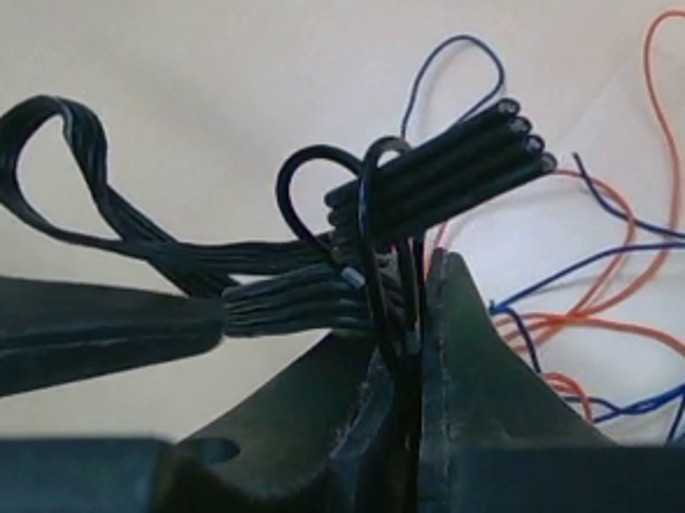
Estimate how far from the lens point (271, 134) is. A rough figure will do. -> 0.39 m
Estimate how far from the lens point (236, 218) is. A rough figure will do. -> 0.39 m
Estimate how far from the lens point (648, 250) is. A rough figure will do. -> 0.32 m
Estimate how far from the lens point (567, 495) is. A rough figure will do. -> 0.03 m
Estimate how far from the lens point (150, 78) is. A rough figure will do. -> 0.42 m
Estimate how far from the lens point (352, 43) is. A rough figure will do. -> 0.39 m
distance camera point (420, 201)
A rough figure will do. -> 0.11 m
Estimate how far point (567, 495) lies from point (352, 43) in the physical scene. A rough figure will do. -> 0.37 m
